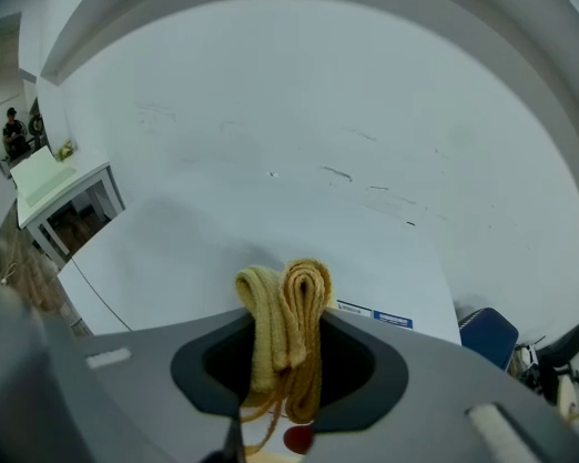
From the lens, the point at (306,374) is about 7.8 cm away.
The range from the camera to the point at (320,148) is 33.9 cm.
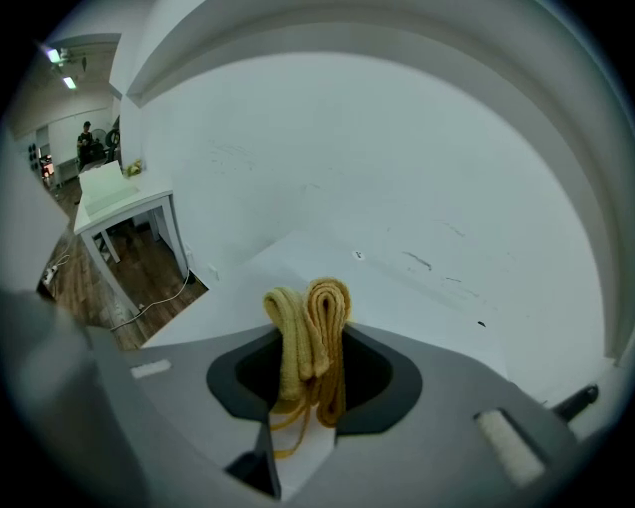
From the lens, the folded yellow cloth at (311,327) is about 8.3 cm away.
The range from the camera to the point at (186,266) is 100.0 cm.
